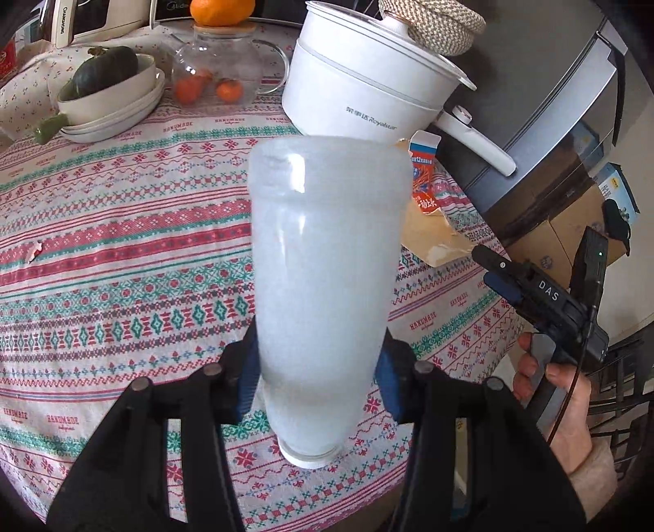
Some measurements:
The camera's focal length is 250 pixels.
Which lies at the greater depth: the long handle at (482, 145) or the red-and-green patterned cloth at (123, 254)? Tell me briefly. The long handle is the more distant one.
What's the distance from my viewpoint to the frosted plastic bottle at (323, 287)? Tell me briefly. 0.076m.
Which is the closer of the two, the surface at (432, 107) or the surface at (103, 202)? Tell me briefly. The surface at (103, 202) is closer to the camera.
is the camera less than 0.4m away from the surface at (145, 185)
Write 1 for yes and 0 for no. 1
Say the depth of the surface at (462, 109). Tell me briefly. The surface at (462, 109) sits about 0.291m away.
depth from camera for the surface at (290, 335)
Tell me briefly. I'd estimate 0.084m.
